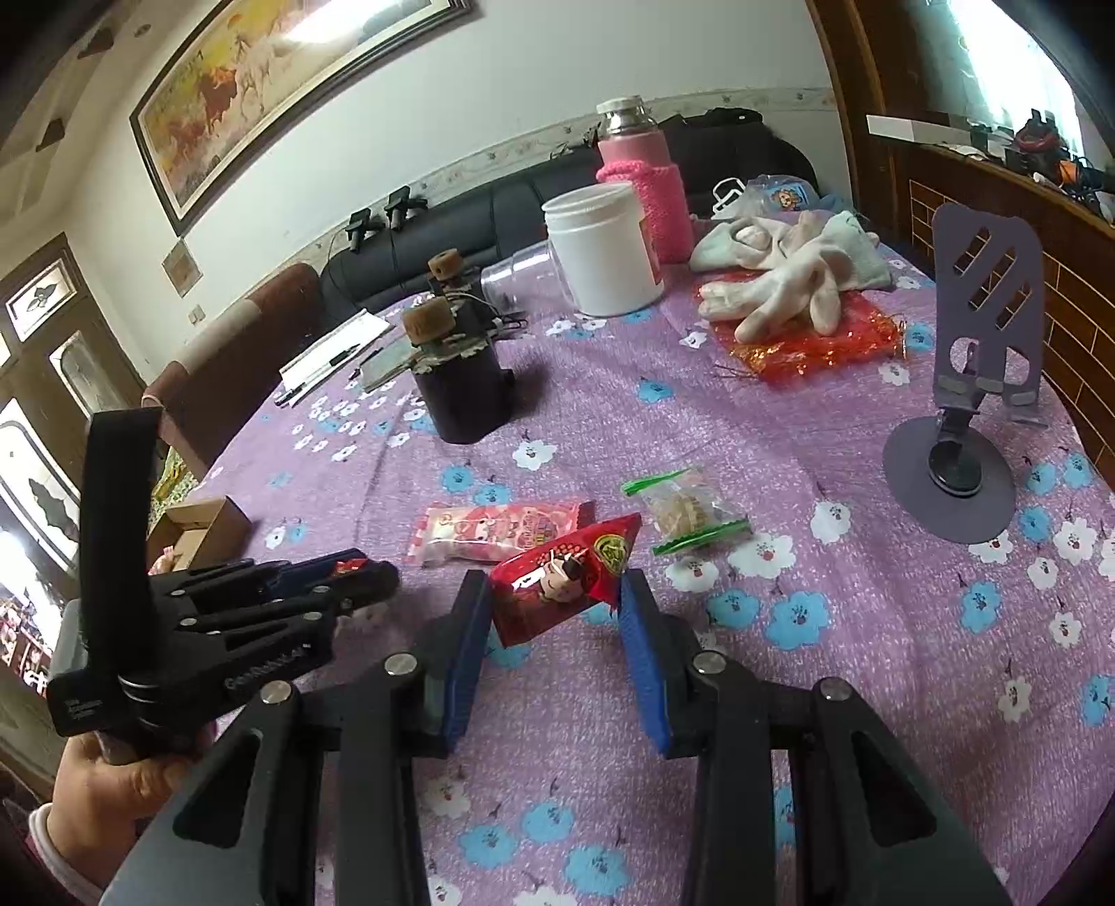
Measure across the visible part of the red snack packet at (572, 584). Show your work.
Actual size ≈ 2.2 cm
Edge pixels: (555, 540), (582, 610)
Apparent size = sqrt((582 - 555)^2 + (610 - 540)^2) = 75 px
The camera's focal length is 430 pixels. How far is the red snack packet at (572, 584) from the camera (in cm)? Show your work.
Depth = focal length * actual size / apparent size = 430 * 2.2 / 75 = 12.6 cm
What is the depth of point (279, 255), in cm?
155.1
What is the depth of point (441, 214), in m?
1.268
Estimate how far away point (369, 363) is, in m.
0.473
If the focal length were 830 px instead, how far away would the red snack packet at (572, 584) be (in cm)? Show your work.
Depth = focal length * actual size / apparent size = 830 * 2.2 / 75 = 24.3 cm
